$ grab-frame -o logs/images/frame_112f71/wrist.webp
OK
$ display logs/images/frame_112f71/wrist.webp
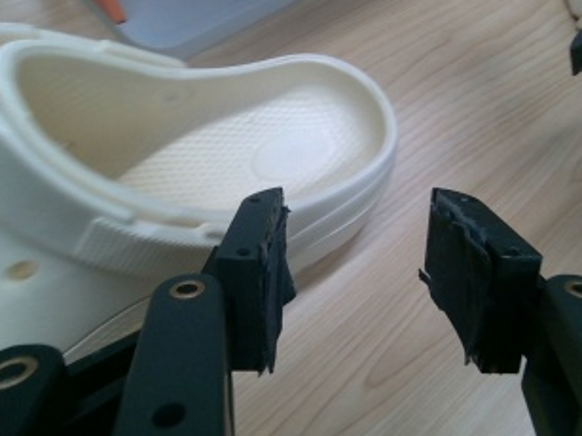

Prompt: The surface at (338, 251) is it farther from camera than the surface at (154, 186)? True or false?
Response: true

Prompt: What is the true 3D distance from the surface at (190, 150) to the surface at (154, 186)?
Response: 2.2 centimetres

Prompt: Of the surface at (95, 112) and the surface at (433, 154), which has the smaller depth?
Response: the surface at (95, 112)

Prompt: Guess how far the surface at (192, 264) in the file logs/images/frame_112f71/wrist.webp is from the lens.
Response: 10.8 centimetres

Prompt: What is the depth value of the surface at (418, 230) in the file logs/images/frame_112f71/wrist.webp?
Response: 22.1 centimetres

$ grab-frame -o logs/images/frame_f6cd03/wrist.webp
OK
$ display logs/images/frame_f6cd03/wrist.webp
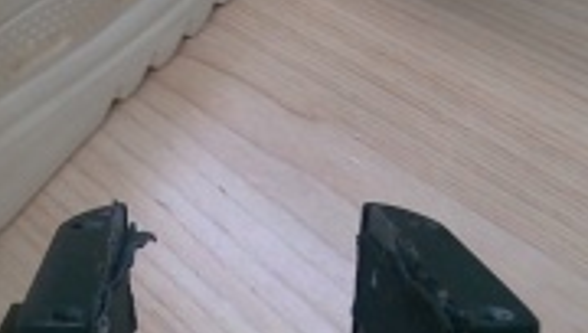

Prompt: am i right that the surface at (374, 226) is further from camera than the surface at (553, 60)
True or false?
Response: false

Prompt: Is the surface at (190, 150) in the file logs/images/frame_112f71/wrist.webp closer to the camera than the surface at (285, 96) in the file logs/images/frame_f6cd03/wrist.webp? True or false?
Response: true

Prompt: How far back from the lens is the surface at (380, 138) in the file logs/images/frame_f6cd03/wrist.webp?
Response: 20.7 centimetres

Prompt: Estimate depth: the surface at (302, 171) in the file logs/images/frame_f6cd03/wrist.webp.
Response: 20.3 centimetres

